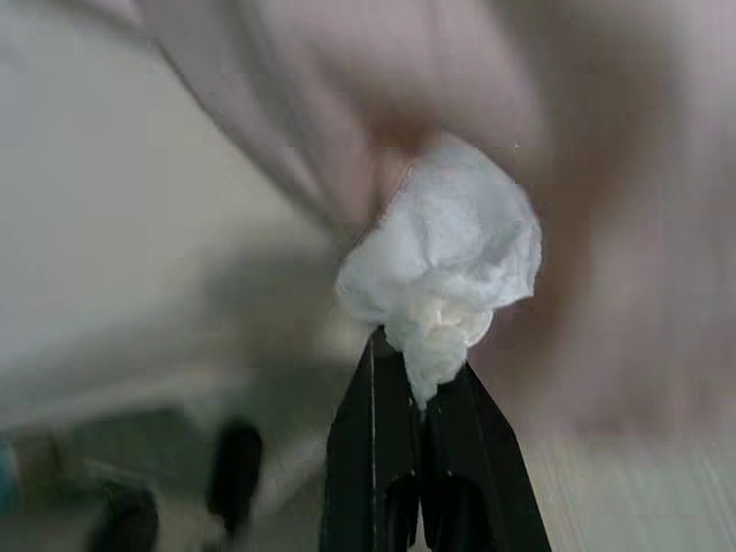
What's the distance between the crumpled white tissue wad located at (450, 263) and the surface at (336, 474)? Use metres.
The estimated distance from the surface at (336, 474) to the crumpled white tissue wad located at (450, 263) is 0.042 m.
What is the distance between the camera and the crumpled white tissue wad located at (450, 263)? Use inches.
Seen from the camera, the crumpled white tissue wad located at (450, 263) lies at a depth of 3.4 in.
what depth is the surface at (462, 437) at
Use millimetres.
The range from the camera to the surface at (462, 437) is 69 mm.
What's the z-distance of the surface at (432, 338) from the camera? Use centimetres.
The camera sees the surface at (432, 338) at a depth of 7.9 cm.
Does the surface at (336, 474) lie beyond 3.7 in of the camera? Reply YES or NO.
NO
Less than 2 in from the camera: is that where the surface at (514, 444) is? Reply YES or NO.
NO
